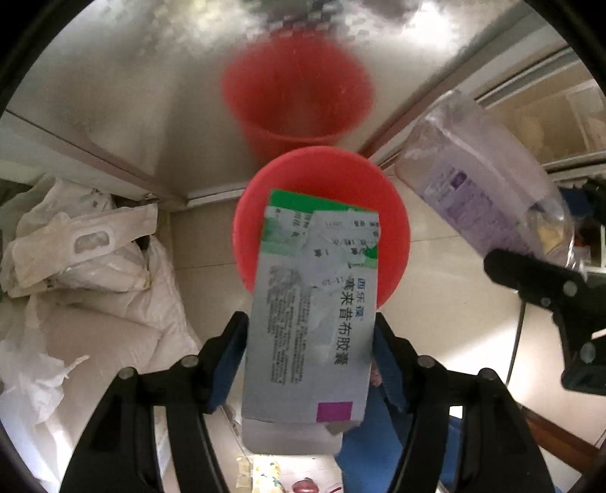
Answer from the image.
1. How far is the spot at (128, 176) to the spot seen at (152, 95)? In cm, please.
13.5
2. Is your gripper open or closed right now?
Partly open, around a box
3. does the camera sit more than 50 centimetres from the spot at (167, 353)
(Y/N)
N.
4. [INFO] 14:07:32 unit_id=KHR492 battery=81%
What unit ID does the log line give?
The unit ID in the log line is KHR492.
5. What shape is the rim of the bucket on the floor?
The rim of the bucket is round.
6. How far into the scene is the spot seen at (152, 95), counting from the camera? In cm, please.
9.8
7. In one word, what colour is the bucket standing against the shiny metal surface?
Red
